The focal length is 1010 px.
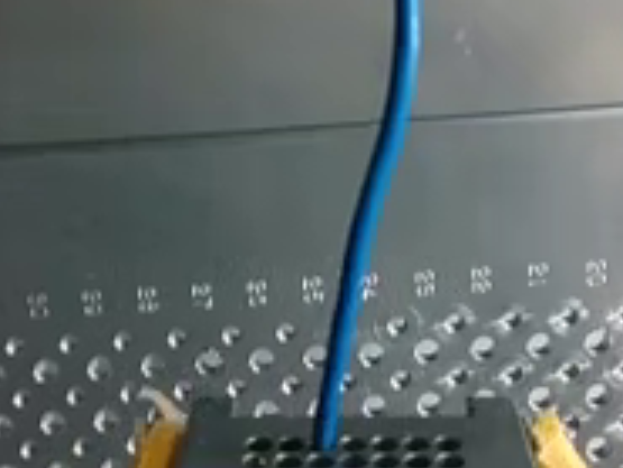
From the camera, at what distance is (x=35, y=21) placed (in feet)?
1.15

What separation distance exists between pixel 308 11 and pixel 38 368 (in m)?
0.16

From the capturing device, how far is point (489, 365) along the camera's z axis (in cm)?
36.0

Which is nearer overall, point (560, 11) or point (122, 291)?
point (560, 11)

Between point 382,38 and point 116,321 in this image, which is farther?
point 116,321

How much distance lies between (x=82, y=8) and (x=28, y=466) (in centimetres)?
16.8

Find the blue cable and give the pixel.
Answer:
(385, 166)

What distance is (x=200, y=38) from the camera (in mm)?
348

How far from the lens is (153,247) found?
0.36m

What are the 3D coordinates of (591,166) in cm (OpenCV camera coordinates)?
(9.5, -2.3, 34.5)

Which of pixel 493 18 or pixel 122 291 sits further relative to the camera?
pixel 122 291

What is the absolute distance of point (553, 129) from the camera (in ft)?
1.13

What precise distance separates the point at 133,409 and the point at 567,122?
18.6 cm

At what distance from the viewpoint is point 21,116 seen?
35.7cm

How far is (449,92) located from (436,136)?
0.050ft

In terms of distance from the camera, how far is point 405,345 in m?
0.36

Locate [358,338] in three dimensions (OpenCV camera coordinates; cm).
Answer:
(1.7, 3.8, 36.2)

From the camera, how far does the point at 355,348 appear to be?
362 mm
